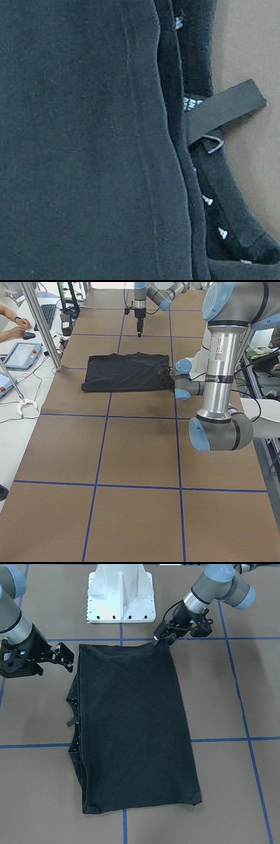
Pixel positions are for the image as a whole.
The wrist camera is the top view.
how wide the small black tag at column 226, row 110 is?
0.017 metres
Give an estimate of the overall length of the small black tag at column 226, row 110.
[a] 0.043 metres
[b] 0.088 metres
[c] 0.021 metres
a
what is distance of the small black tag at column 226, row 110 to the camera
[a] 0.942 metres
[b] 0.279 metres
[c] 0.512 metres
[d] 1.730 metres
b
